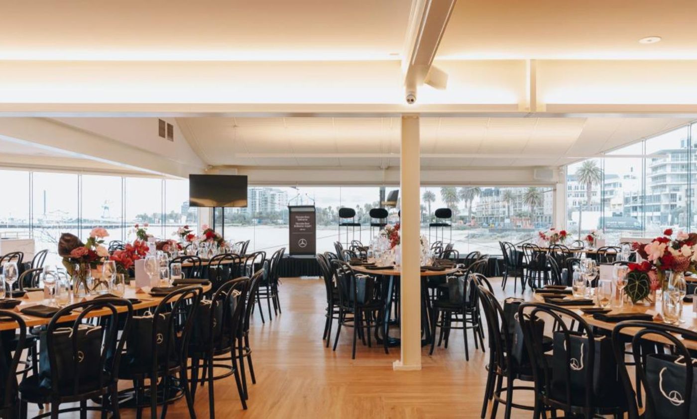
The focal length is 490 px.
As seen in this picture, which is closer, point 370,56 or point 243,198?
point 370,56

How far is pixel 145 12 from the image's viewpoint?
148 inches

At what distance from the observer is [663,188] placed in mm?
9922

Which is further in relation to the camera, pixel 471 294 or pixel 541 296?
pixel 471 294

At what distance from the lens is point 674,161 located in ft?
31.5

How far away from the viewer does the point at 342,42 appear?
4426 millimetres

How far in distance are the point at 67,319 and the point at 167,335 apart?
0.62m

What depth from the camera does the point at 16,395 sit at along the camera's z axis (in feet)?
8.98

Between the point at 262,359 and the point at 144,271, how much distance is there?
174 cm

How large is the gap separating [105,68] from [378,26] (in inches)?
112

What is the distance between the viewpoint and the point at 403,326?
5.05 meters

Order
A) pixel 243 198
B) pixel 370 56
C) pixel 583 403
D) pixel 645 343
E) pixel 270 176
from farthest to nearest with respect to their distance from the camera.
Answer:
pixel 270 176
pixel 243 198
pixel 370 56
pixel 645 343
pixel 583 403

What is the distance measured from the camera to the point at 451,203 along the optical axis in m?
13.2

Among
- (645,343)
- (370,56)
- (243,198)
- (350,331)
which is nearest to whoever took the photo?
(645,343)

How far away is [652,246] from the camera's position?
3176 mm

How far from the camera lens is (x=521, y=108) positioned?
486 centimetres

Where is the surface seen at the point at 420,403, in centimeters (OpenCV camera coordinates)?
(59, 159, 400)

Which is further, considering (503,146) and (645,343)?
(503,146)

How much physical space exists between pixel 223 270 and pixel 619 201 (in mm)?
9050

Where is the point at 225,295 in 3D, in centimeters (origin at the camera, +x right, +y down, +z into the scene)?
(-98, 68, 389)

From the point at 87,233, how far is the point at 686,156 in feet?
41.5

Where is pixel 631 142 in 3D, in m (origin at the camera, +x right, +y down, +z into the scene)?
(6.18, -1.47, 10.72)

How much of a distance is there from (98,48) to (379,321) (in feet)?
13.7
